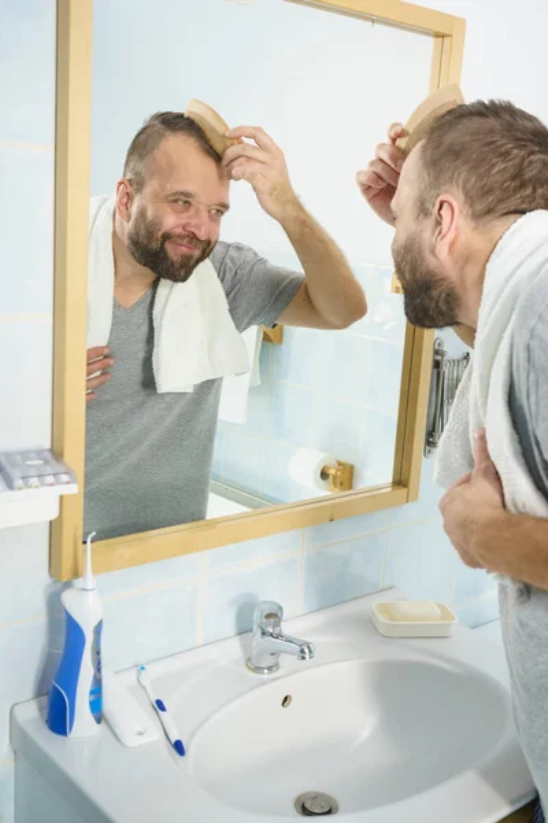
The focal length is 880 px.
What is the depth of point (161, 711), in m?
1.193
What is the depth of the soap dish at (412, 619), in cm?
149.5
